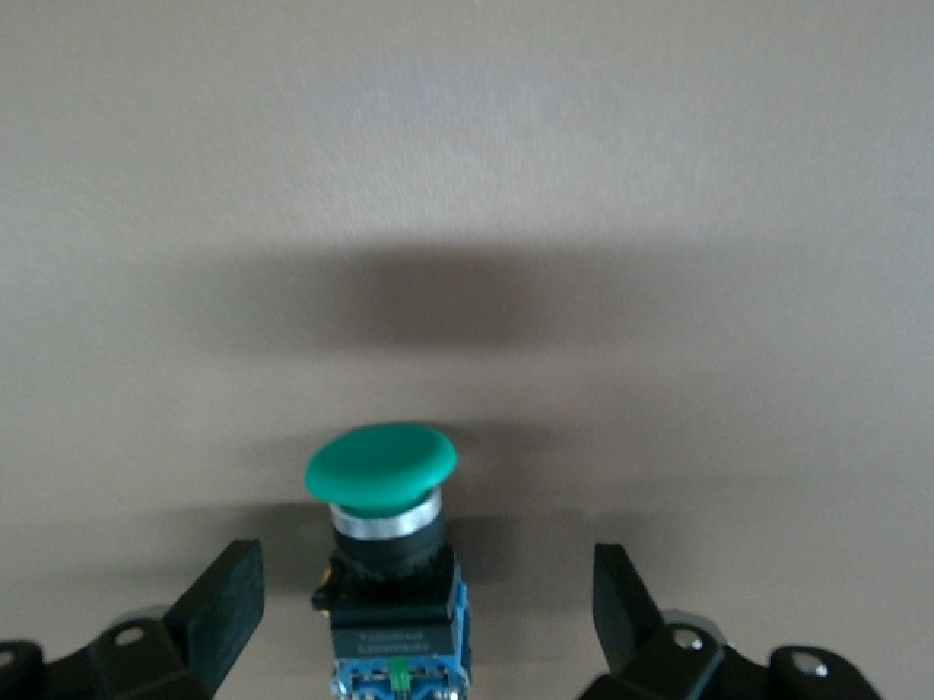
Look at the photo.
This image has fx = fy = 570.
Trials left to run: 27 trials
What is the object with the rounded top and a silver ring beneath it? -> A green push button
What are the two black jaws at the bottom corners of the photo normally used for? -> They are used to grip and hold objects.
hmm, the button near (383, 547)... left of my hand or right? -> Left
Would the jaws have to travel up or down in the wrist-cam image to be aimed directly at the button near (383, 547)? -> Up
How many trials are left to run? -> There are 27 trials left to run.
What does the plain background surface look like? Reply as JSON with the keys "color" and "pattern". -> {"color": "greyish beige", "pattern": "plain"}
